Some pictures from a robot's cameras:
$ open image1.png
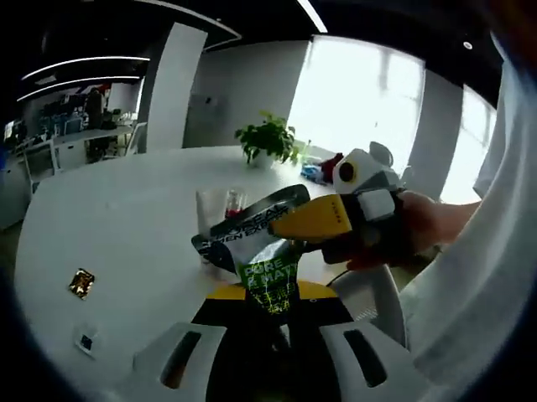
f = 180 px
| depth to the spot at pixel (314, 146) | 2.36 meters |
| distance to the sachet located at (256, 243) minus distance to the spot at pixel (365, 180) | -0.08 meters |
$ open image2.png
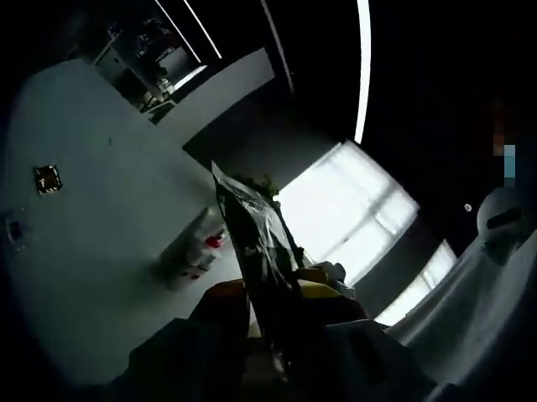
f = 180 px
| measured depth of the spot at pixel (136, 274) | 0.22 meters |
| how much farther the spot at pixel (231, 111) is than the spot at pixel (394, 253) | 1.55 meters |
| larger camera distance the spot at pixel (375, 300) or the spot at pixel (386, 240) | the spot at pixel (386, 240) |
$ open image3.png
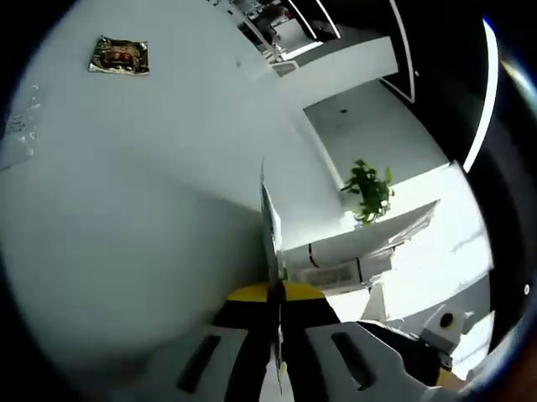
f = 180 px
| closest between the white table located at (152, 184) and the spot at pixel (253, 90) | the white table located at (152, 184) |
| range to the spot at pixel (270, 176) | 0.25 meters |
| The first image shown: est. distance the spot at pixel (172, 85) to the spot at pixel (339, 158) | 2.70 meters |
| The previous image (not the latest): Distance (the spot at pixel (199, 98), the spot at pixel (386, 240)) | 3.59 meters |
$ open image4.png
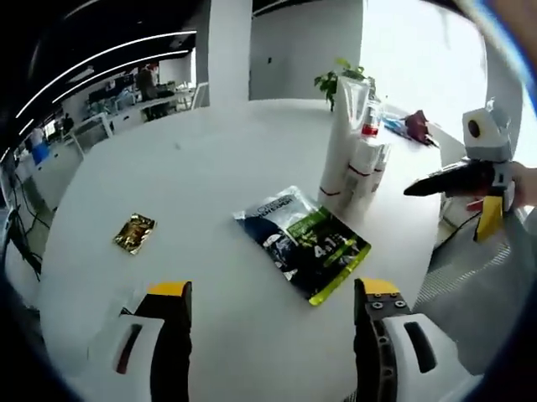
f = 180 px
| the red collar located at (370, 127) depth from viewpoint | 0.20 meters |
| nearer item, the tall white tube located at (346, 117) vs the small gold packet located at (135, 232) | the tall white tube |
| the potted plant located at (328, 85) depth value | 0.82 meters |
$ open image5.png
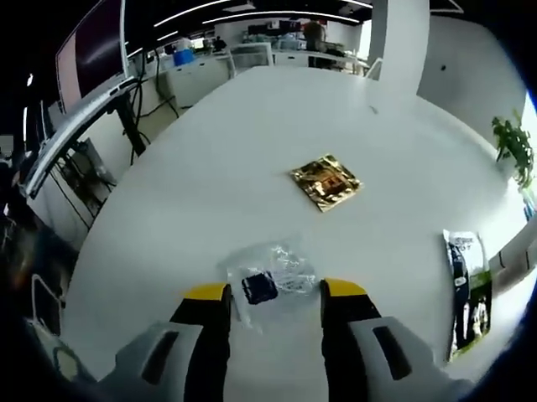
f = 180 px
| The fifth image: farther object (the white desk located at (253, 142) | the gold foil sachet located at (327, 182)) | the white desk |
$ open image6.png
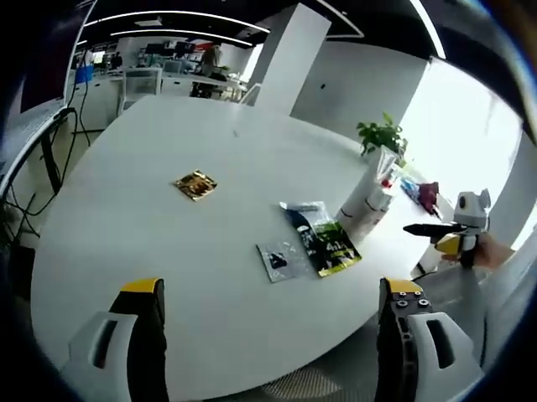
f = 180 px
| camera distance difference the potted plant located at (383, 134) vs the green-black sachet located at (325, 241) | 0.57 meters |
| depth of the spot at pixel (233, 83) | 2.37 meters |
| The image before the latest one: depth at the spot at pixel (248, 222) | 0.16 meters |
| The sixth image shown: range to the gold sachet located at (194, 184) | 0.30 meters |
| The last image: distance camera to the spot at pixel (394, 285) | 0.07 meters |
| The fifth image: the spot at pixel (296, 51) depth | 1.84 meters |
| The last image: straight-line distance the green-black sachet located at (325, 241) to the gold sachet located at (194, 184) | 0.26 meters |
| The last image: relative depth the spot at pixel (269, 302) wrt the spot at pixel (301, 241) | -0.10 meters |
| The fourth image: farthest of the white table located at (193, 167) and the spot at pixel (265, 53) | the spot at pixel (265, 53) |
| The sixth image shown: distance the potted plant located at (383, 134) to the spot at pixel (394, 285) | 1.10 meters |
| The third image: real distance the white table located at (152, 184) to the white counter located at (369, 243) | 0.20 meters |
